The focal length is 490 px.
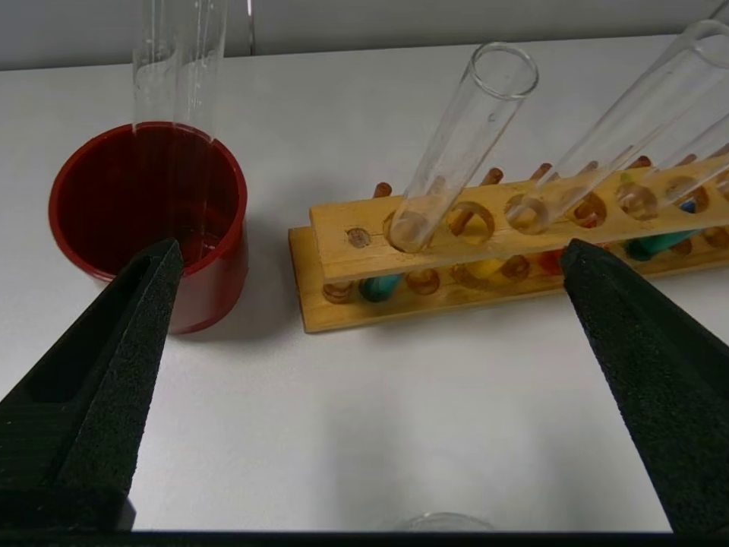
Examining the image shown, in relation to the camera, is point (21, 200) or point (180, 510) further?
point (21, 200)

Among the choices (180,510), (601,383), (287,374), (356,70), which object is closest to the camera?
(180,510)

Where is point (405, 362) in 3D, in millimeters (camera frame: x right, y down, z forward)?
(23, 52, 286)

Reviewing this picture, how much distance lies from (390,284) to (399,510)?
0.12m

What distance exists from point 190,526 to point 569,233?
0.754 feet

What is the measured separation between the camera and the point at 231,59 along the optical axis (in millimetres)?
355

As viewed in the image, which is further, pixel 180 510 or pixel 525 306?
pixel 525 306

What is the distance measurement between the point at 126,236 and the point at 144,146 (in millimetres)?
53

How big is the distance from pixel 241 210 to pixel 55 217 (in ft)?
0.25

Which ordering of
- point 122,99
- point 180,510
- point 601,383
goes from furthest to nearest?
point 122,99
point 601,383
point 180,510

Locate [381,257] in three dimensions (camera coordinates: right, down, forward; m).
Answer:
(0.007, -0.007, 0.212)

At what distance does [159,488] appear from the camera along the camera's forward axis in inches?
9.43

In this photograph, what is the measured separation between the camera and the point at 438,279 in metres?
0.30

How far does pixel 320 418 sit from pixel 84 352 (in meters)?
0.20

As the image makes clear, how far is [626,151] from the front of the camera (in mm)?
182

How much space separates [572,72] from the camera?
15.79 inches

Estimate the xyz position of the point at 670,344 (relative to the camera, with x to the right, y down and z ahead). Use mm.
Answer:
(54, 13, 90)

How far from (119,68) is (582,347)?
1.195ft

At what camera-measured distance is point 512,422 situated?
0.28 meters

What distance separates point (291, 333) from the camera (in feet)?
0.92

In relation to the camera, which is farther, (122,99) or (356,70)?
(356,70)

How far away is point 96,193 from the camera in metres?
0.22

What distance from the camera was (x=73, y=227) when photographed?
0.20 meters
